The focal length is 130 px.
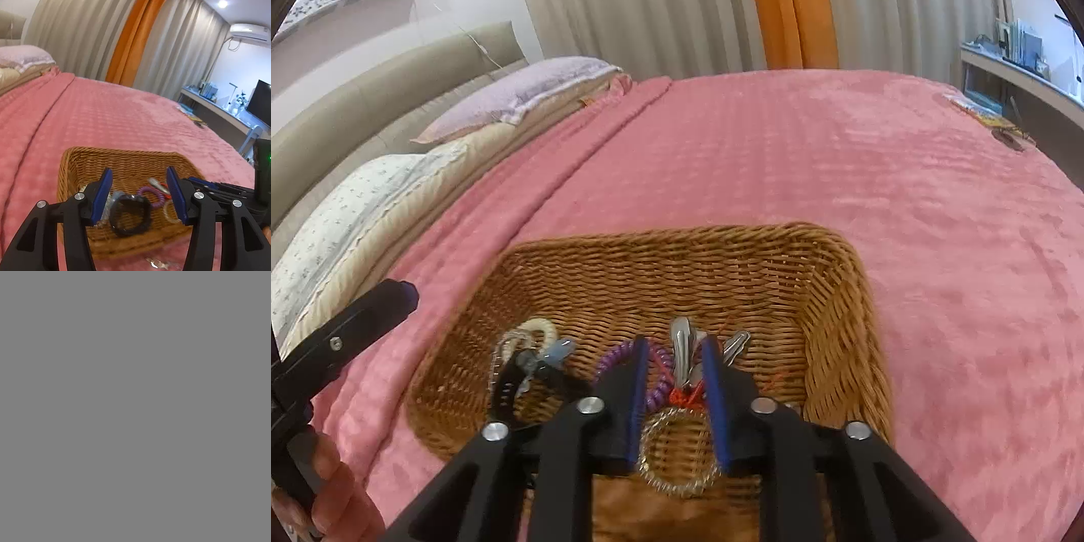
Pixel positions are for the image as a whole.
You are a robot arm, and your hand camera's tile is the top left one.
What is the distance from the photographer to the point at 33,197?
159 millimetres

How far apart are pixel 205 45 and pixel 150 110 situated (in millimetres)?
2107

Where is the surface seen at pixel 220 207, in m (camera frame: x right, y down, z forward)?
(0.055, 0.047, 0.065)

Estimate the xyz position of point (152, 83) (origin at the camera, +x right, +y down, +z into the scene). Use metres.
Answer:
(0.266, -0.817, 1.978)

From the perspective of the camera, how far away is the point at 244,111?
147.9 cm

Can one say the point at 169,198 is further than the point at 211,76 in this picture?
No

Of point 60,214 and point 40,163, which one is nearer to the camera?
point 60,214

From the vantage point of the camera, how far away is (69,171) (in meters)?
0.188

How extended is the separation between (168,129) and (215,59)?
2363 mm

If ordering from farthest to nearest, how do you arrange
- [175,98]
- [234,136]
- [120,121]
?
1. [175,98]
2. [234,136]
3. [120,121]

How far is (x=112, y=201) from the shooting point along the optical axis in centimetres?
18.9

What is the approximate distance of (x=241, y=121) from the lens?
1.132 metres

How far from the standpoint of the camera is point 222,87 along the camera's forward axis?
185.0 centimetres

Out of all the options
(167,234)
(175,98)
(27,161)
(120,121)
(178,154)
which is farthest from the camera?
(175,98)

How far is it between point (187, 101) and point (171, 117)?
1713 millimetres

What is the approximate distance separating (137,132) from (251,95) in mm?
1947

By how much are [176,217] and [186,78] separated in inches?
90.18

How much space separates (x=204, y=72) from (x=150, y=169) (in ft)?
8.274

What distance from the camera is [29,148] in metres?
0.242

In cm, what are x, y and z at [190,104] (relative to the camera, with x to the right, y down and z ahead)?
(103.1, -58.4, 233.2)

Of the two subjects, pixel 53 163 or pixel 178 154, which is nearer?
pixel 53 163

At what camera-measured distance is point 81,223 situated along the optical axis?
2.19 inches

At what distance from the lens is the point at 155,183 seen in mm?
267
